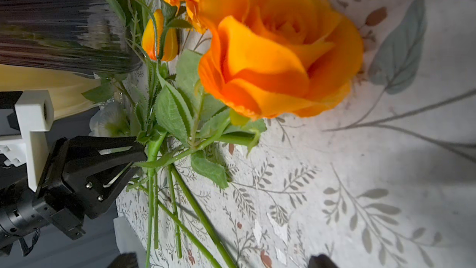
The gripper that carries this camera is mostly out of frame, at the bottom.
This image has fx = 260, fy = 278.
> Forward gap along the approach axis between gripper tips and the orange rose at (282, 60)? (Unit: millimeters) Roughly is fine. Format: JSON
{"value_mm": 27}
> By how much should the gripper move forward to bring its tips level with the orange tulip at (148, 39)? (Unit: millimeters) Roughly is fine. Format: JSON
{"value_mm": 187}
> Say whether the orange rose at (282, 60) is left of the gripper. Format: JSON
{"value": false}
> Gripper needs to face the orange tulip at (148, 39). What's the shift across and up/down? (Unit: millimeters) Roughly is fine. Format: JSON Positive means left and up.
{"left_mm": 75, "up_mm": 44}
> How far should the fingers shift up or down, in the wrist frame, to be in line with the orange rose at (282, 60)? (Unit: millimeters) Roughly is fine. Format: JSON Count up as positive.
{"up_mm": 65}
